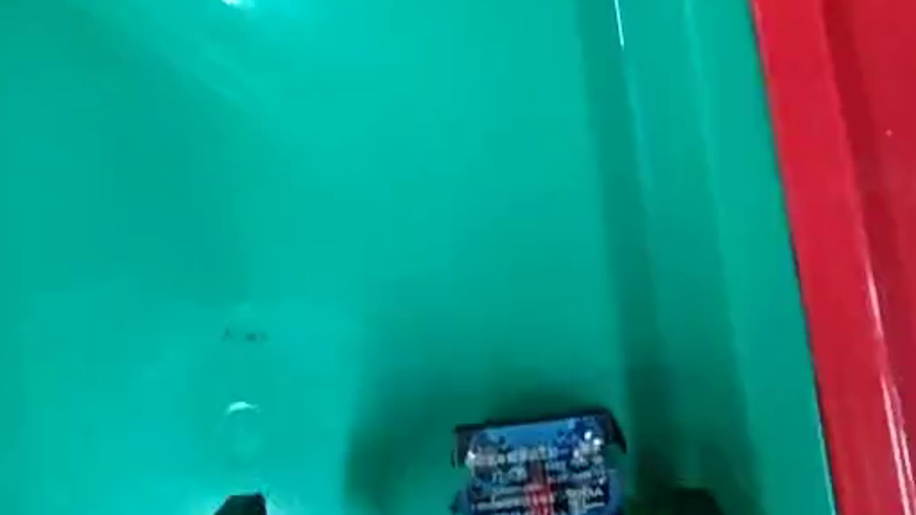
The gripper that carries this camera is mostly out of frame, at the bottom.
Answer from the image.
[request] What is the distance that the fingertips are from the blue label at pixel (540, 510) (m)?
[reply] 0.021 m away.
